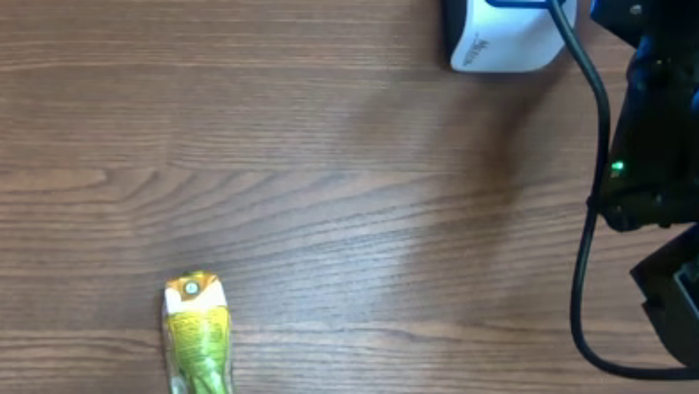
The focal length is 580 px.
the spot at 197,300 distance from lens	37 cm.
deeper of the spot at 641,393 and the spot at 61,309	The spot at 641,393.
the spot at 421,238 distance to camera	47 cm.
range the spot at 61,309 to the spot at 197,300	12 cm.
